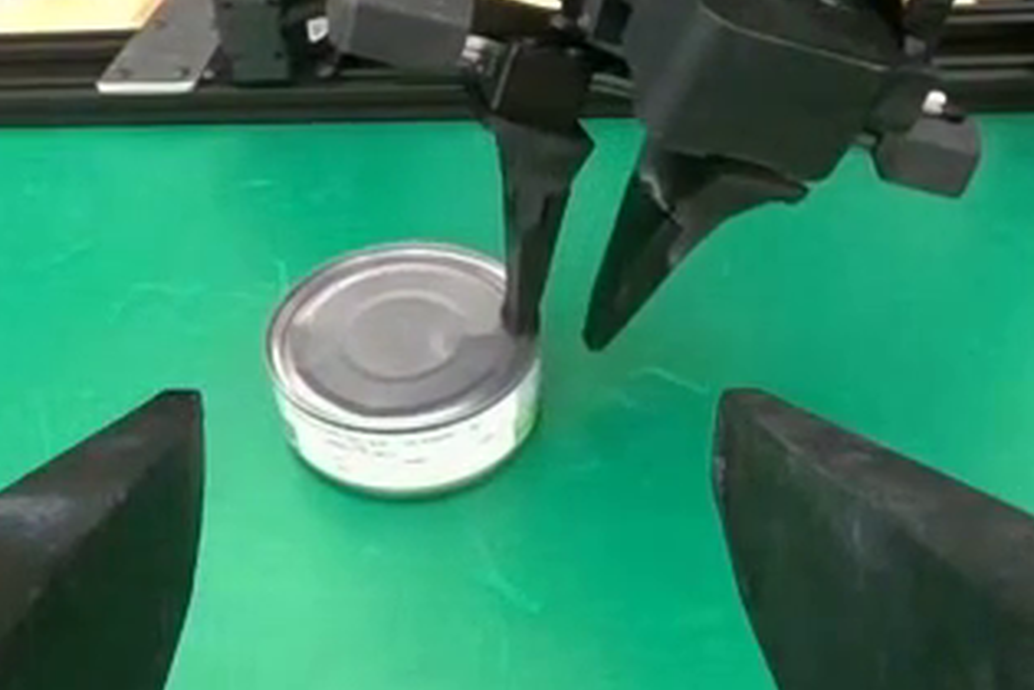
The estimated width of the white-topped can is 7 cm.
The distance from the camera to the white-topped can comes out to 32 cm.
